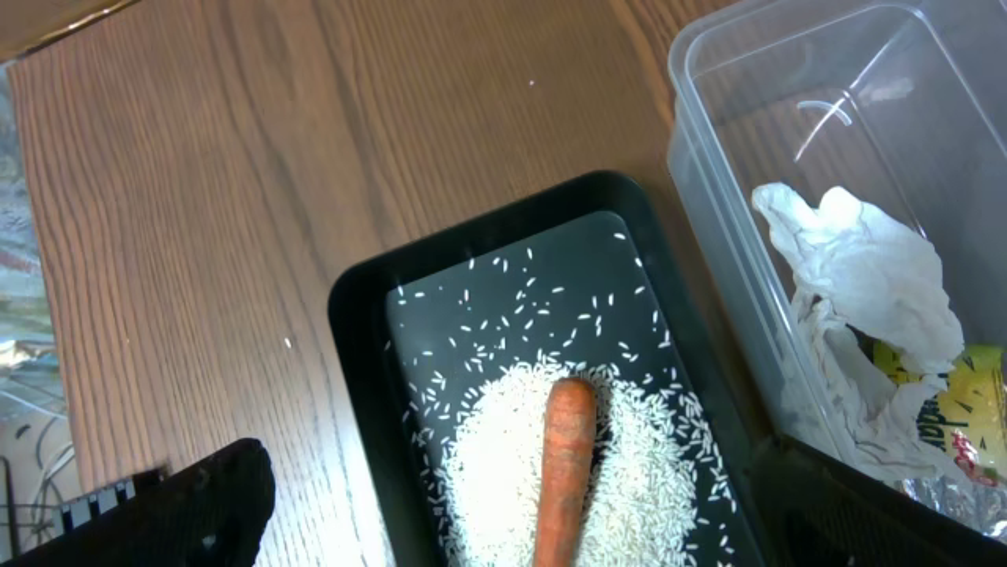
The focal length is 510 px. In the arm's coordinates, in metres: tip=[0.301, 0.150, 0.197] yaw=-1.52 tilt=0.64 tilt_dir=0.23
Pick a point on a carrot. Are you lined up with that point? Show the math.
Carrot: pixel (571, 416)
Spot straight below the gripper: (548, 405)
Gap right in the picture ≈ 0.013 m
Gap up in the picture ≈ -0.006 m
Picture right, in the arm's axes = (cos(yaw), sin(yaw)) = (cos(-1.52), sin(-1.52)) = (0.051, -0.999)
Picture up, in the arm's axes = (-sin(yaw), cos(yaw)) = (0.999, 0.051)
Move = gap right × picture right + gap up × picture up = 0.013 × (0.051, -0.999) + (-0.006) × (0.999, 0.051) = (-0.005, -0.013) m
Goal = tip + move = (0.301, 0.150) + (-0.005, -0.013) = (0.296, 0.137) m
Distance to move = √((-0.005)² + (-0.013)²) = 0.014 m
Lined up (within 0.02 m)? 0.014 < 0.02, so yes
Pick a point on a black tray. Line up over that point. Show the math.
Black tray: pixel (394, 325)
Spot straight below the gripper: (548, 405)
Gap right in the picture ≈ -0.097 m
Gap up in the picture ≈ 0.045 m
Picture right, in the arm's axes = (cos(yaw), sin(yaw)) = (cos(-1.52), sin(-1.52)) = (0.051, -0.999)
Picture up, in the arm's axes = (-sin(yaw), cos(yaw)) = (0.999, 0.051)
Move = gap right × picture right + gap up × picture up = -0.097 × (0.051, -0.999) + 0.045 × (0.999, 0.051) = (0.040, 0.099) m
Goal = tip + move = (0.301, 0.150) + (0.040, 0.099) = (0.341, 0.249) m
Distance to move = √(0.040² + 0.099²) = 0.107 m
Already lined up (within 0.02 m)? 0.107 ≥ 0.02, so no
